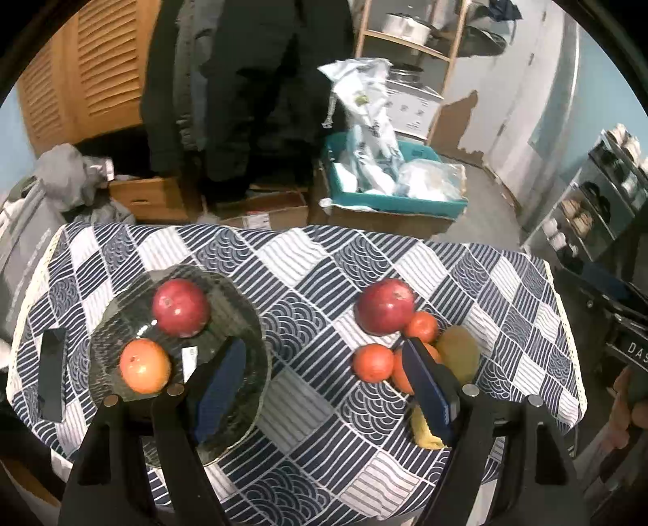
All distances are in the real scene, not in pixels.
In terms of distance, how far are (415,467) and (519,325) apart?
12.90 inches

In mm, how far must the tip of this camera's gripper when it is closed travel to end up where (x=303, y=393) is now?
148

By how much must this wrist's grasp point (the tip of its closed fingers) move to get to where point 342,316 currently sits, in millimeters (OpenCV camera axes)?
(26, 19, 175)

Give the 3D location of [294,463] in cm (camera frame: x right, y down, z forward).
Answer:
(-2.8, 19.5, 19.9)

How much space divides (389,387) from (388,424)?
48mm

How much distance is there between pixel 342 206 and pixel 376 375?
1.200 ft

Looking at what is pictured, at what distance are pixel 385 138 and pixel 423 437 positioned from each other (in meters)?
0.65

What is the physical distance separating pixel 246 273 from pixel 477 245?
416 mm

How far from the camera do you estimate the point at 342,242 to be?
37.1cm

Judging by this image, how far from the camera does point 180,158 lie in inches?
19.52

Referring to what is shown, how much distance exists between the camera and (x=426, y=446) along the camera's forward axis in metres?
0.20

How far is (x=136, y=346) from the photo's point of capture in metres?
0.21

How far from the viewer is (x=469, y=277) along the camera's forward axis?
390 millimetres

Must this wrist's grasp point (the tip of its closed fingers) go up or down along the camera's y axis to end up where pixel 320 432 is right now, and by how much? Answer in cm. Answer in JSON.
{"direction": "down", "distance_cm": 13.2}

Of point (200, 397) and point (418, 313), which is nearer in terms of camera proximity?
point (200, 397)

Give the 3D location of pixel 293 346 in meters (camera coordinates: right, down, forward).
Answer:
(-0.033, 0.085, 0.275)

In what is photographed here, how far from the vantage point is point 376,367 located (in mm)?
246

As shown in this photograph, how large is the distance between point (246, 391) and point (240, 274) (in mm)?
154

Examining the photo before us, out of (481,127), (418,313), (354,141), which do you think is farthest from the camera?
(481,127)

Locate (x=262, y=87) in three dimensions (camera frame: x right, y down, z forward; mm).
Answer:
(-121, -378, 392)

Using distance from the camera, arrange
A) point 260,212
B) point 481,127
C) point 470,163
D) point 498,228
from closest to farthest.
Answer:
point 260,212 < point 498,228 < point 481,127 < point 470,163

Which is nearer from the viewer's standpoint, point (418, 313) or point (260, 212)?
point (418, 313)

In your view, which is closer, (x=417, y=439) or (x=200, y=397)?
(x=200, y=397)

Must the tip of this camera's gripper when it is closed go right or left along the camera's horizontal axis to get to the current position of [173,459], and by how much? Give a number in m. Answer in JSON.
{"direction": "left", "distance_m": 0.038}

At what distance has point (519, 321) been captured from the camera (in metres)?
0.36

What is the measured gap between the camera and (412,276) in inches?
14.54

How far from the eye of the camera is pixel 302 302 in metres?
0.31
